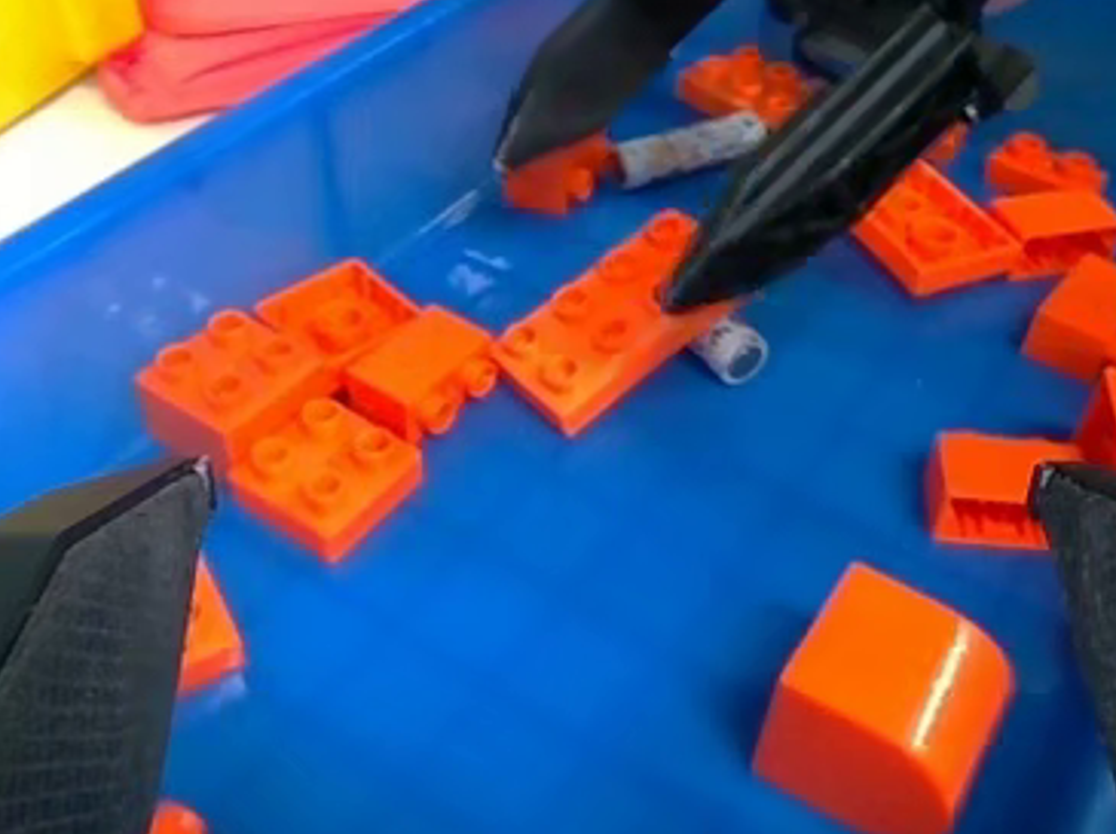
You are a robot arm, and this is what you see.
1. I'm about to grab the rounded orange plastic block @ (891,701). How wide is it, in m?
I'd estimate 0.034 metres.
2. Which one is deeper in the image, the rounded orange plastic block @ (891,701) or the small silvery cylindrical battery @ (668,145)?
Farther: the small silvery cylindrical battery
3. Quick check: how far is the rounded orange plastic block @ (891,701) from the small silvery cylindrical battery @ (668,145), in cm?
It comes to 19.2 centimetres.
